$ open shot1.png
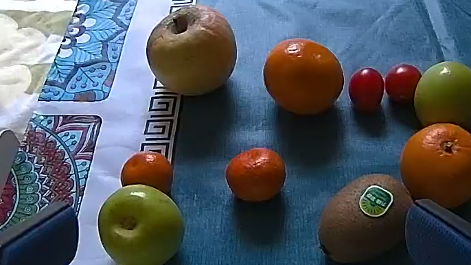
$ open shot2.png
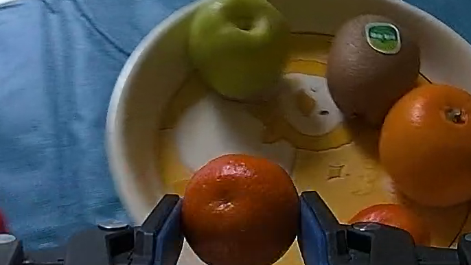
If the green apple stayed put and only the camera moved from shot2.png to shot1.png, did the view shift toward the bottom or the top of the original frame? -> the top
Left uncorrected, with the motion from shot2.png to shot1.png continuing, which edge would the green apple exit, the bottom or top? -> bottom
